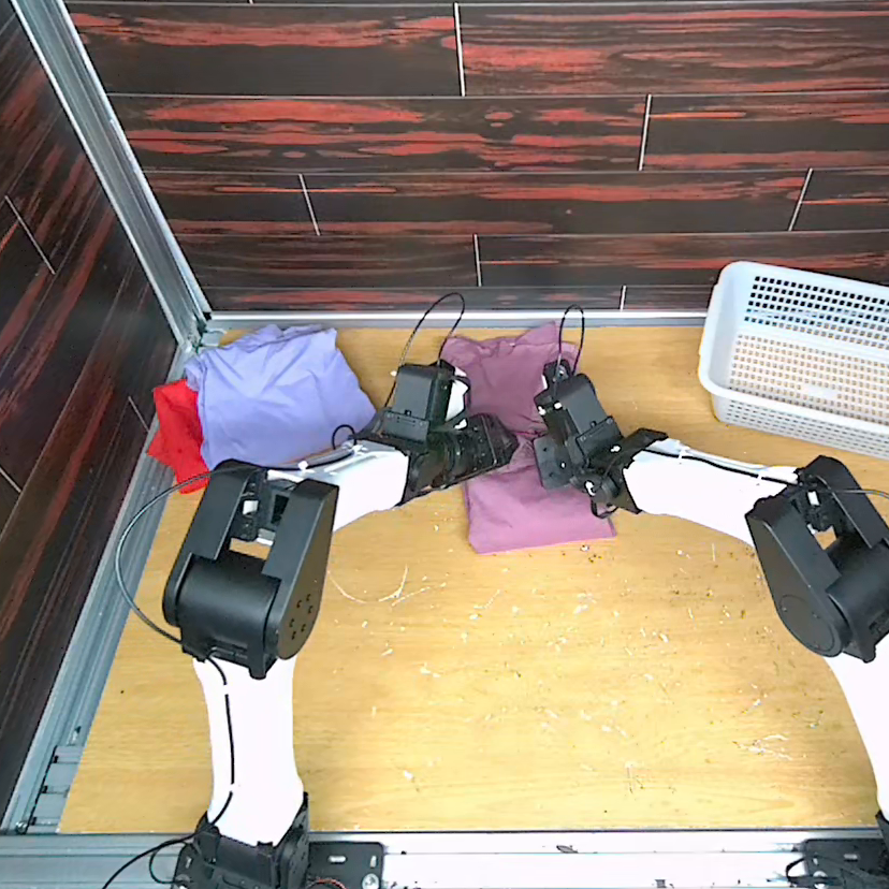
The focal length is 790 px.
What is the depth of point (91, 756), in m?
0.841
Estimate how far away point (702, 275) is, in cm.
115.3
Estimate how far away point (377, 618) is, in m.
0.929
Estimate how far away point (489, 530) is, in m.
0.957
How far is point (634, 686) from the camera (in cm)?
87.8
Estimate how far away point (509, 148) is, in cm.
101.2
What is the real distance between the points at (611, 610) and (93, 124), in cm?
85.8
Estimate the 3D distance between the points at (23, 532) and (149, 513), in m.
0.188
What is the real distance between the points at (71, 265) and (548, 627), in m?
0.719
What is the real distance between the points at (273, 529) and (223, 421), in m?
0.485
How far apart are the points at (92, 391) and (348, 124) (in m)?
0.467
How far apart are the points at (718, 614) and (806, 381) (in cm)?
39.2
